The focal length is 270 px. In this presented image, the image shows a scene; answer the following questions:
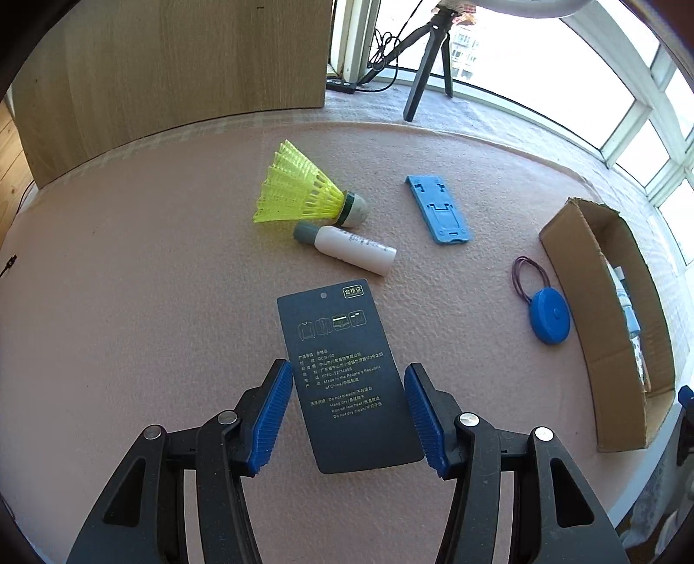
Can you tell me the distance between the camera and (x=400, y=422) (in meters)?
0.113

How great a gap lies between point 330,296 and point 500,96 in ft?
2.071

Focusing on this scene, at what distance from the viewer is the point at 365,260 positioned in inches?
6.96

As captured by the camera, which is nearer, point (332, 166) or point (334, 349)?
point (334, 349)

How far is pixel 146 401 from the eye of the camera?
13.0cm

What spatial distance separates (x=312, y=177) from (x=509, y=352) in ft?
0.628

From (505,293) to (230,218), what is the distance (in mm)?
236

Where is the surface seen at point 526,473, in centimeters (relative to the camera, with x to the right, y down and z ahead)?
(5.3, 5.3, 5.4)

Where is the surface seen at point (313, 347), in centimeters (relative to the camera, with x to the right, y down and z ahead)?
(-1.7, 2.5, 12.8)

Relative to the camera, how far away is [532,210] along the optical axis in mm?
254

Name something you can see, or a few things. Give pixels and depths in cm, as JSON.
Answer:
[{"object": "round blue tape measure", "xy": [550, 316], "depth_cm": 17.8}, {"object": "dark printed card", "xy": [347, 373], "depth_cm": 12.2}, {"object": "blue phone stand", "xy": [438, 208], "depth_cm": 21.7}, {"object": "small white bottle", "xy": [347, 247], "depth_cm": 17.5}, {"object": "yellow shuttlecock", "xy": [299, 191], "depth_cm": 16.2}]

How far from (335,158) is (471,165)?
0.541 feet

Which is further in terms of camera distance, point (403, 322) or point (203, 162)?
point (203, 162)

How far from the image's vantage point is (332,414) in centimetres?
11.5

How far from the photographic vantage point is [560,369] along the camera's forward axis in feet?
0.572

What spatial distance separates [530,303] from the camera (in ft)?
0.638

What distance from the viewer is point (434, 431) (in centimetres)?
7.4

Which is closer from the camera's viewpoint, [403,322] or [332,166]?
[403,322]
